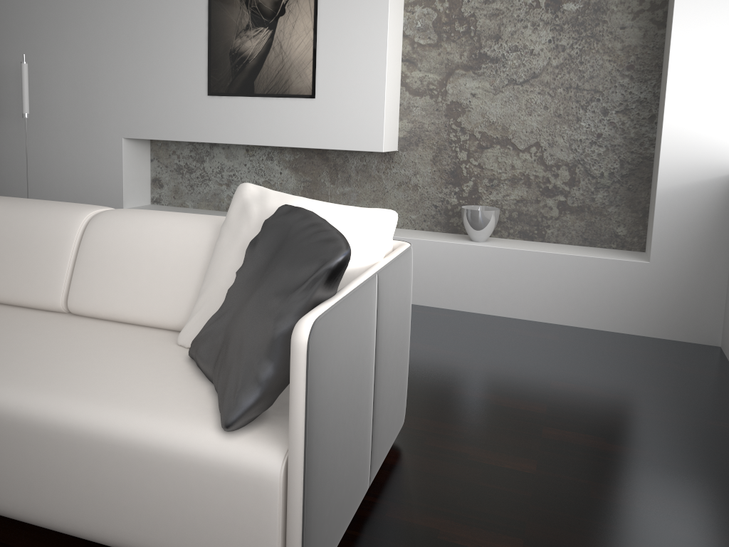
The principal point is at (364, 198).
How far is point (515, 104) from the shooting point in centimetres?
360

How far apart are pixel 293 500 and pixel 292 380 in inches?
9.7

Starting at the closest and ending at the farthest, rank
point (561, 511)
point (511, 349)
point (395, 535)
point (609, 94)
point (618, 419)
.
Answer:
point (395, 535), point (561, 511), point (618, 419), point (511, 349), point (609, 94)

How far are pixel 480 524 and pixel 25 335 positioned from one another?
1.40 meters

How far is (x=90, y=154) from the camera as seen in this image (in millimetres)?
4346

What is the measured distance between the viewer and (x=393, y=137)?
3.77 m

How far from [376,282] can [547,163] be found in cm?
224

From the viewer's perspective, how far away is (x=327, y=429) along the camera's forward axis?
1322mm

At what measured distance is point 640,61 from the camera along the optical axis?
11.0ft

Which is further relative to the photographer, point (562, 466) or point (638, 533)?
point (562, 466)

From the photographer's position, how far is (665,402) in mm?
2445

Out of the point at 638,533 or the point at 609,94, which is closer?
the point at 638,533

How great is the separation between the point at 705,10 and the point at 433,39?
142cm

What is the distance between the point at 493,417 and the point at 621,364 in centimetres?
89

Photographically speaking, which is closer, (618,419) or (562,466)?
(562,466)

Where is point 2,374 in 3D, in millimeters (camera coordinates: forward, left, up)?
(1573, 908, -441)

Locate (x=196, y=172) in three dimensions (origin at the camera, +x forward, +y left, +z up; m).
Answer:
(4.39, 1.17, 0.18)

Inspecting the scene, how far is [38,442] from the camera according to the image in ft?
4.70

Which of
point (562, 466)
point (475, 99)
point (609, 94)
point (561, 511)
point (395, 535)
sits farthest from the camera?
point (475, 99)

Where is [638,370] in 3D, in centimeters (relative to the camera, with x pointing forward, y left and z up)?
(276, -121, -76)

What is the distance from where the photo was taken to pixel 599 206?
350cm

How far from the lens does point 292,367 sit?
122cm

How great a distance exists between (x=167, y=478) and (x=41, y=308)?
107 centimetres
